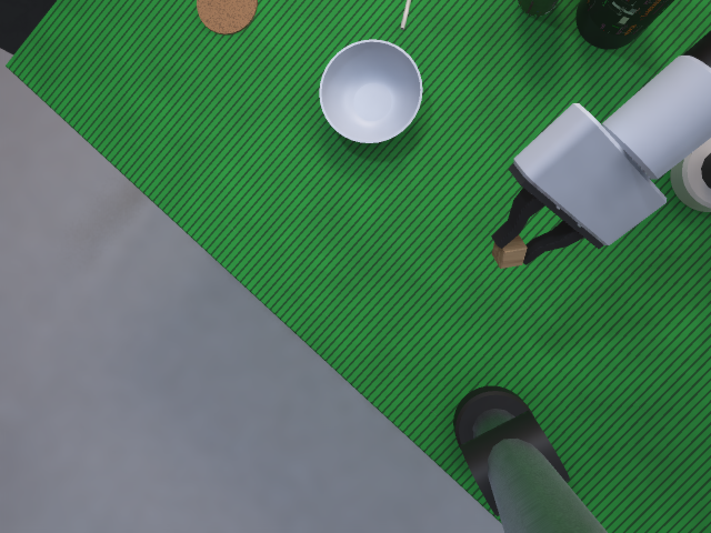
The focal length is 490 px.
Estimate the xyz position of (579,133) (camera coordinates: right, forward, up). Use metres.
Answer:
(0.155, 0.343, 0.092)

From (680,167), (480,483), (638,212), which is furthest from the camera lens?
(680,167)

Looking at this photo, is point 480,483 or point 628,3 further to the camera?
point 628,3

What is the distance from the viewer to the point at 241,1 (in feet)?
2.279

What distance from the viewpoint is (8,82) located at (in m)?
1.736

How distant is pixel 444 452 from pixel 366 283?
10.04 inches

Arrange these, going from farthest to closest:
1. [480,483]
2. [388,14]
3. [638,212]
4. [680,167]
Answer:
[388,14] > [680,167] > [480,483] > [638,212]

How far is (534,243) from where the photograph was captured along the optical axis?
1.421 ft

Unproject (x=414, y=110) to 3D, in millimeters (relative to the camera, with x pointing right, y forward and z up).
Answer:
(77, 637, 201)

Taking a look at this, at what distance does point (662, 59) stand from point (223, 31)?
59.2cm

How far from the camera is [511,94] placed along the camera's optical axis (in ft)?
2.178

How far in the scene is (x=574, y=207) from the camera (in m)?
0.389

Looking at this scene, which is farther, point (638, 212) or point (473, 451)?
point (473, 451)

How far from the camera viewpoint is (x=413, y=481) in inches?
63.39

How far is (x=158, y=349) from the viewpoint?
1.691 meters

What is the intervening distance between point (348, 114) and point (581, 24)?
324 mm

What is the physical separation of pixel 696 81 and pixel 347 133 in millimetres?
405

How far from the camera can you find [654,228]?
2.125 feet

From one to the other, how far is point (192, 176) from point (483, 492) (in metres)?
0.551

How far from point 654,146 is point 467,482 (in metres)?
0.504

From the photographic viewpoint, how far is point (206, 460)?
1.678m

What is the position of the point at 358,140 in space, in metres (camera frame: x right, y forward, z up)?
(0.004, 0.638, 0.163)
